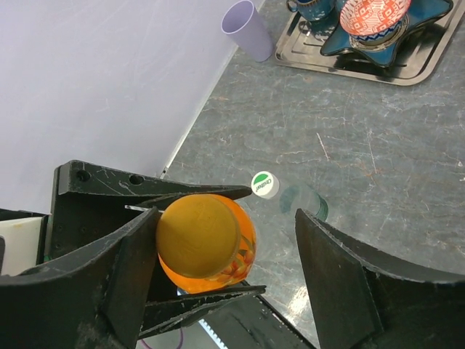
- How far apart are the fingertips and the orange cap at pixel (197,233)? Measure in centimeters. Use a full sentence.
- The distance separating the orange cap at pixel (197,233) from the fingertips is 2.1 cm.
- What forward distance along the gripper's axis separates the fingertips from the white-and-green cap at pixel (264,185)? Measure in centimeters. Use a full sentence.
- The along-axis distance from the fingertips to the white-and-green cap at pixel (264,185) works out to 13.5 cm.
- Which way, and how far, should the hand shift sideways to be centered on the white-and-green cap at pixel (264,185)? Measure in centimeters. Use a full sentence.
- Centering the tool tip on the white-and-green cap at pixel (264,185) calls for a sideways translation of 4.3 cm to the right.
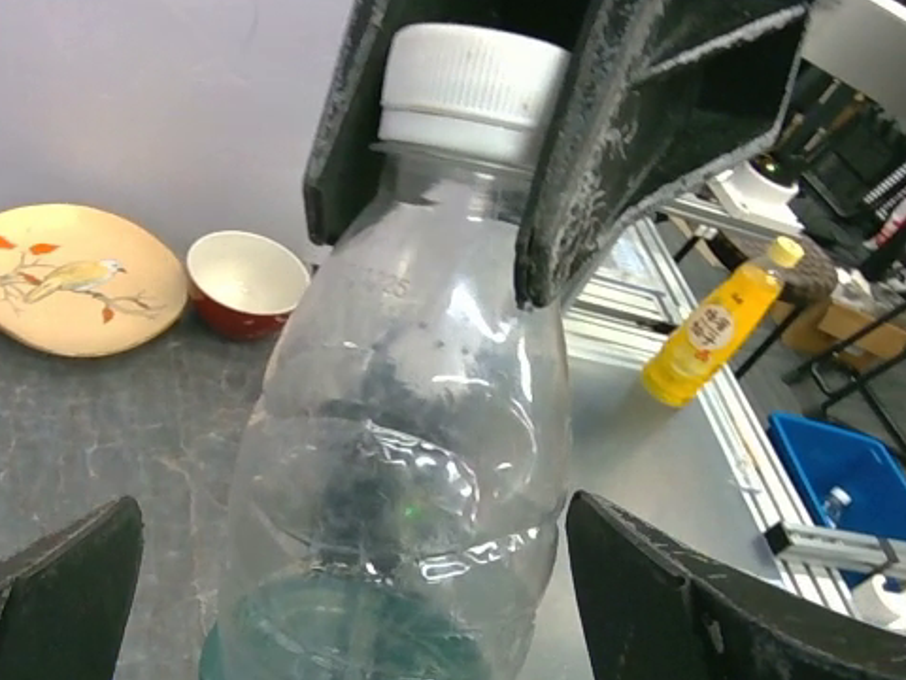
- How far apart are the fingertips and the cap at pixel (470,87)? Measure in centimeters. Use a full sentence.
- The distance separating the cap at pixel (470,87) from the fingertips is 8.0 cm.
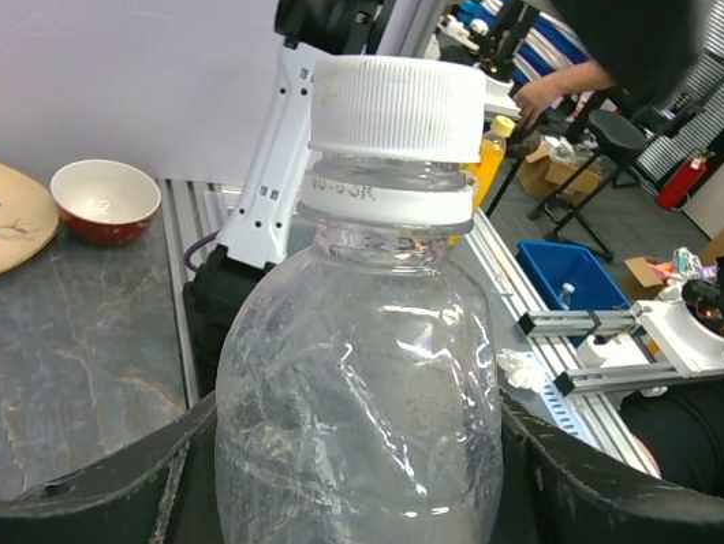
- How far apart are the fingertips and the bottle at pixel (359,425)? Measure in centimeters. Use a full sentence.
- The distance separating the bottle at pixel (359,425) from the fingertips is 6.4 cm.
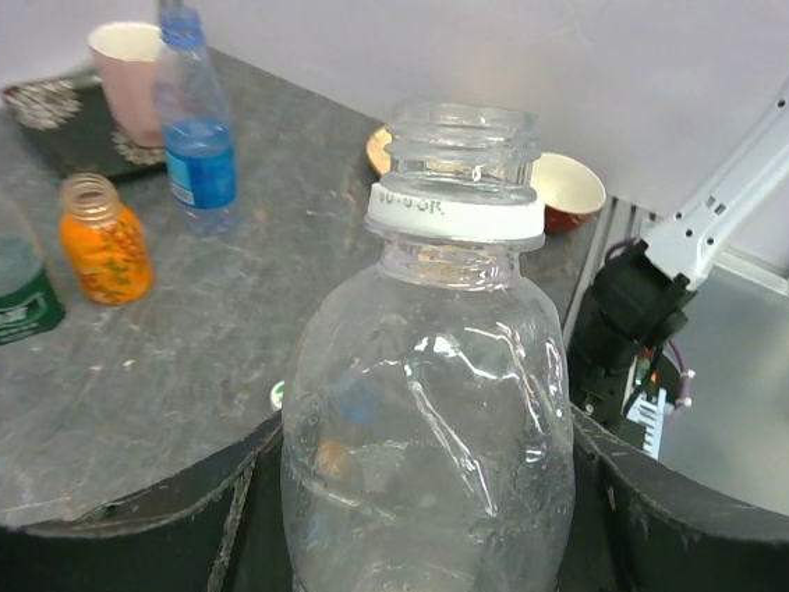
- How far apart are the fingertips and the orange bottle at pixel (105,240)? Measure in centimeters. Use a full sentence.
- The distance separating the orange bottle at pixel (105,240) from the fingertips is 42.5 cm.
